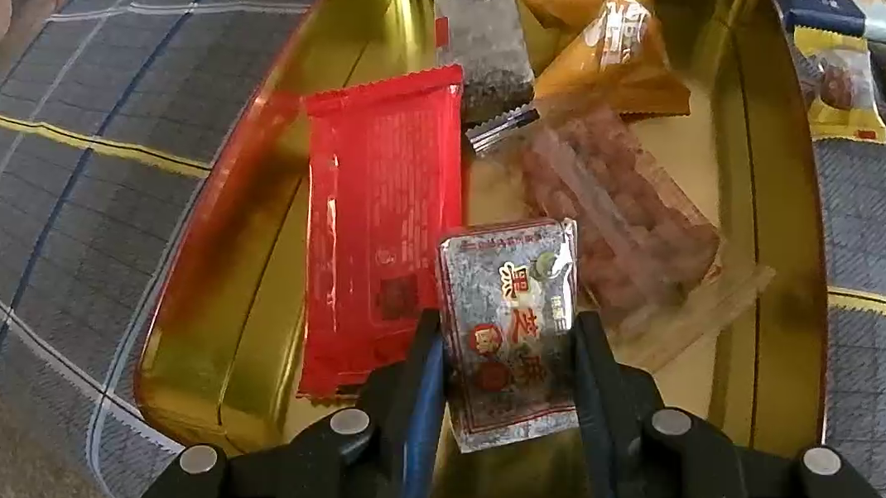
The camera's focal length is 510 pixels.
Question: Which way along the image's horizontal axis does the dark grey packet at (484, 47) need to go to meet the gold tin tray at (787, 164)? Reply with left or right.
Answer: Right

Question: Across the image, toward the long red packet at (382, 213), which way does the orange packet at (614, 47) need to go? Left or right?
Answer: Left

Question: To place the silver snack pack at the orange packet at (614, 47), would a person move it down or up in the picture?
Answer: Up

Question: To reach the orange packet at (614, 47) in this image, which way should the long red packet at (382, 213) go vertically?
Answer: Up

